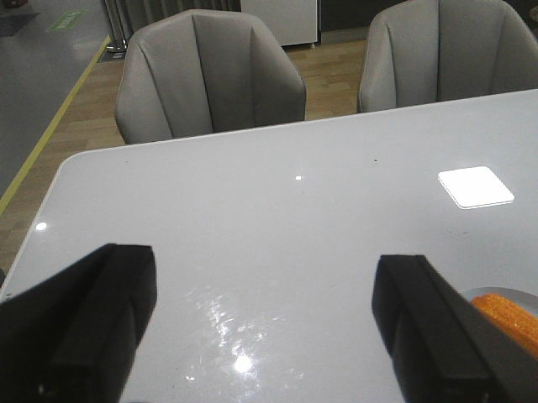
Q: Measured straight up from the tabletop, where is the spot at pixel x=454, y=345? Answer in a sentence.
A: Relative to the tabletop, the height of the spot at pixel x=454, y=345 is 38.3 cm.
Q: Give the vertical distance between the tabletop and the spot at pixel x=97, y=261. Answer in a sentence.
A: The spot at pixel x=97, y=261 is 38.5 cm above the tabletop.
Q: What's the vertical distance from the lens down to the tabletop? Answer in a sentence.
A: The lens's height over the tabletop is 45.9 cm.
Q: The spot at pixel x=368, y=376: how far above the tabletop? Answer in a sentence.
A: Measured up from the tabletop, the spot at pixel x=368, y=376 is at 0.0 cm.
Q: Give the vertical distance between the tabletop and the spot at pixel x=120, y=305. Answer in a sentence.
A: Measured up from the tabletop, the spot at pixel x=120, y=305 is at 38.7 cm.
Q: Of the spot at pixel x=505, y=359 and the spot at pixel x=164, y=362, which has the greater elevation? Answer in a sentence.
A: The one that's higher is the spot at pixel x=505, y=359.
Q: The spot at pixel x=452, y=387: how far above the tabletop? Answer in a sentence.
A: The spot at pixel x=452, y=387 is 38.5 cm above the tabletop.
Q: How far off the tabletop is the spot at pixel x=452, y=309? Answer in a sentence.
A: Relative to the tabletop, the height of the spot at pixel x=452, y=309 is 37.9 cm.
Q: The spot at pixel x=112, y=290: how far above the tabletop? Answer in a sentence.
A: The spot at pixel x=112, y=290 is 38.6 cm above the tabletop.
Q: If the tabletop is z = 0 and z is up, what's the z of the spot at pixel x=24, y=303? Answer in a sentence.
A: The spot at pixel x=24, y=303 is 39.5 cm above the tabletop.
